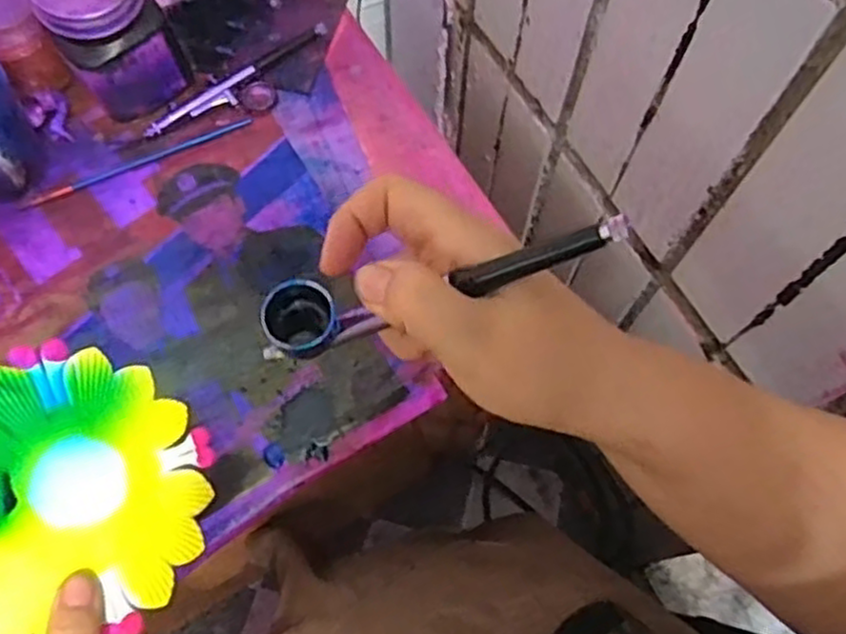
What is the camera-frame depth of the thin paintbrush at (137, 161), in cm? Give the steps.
Edges: (24, 204), (254, 121)
Physical size across the view ≈ 16.9 cm
Size in the image = √((254 − 24)² + (204 − 121)²) = 245 px
Focal length ≈ 740 px
Depth = focal length × physical size / size in the image = 740 × 16.9 / 245 = 51.0 cm
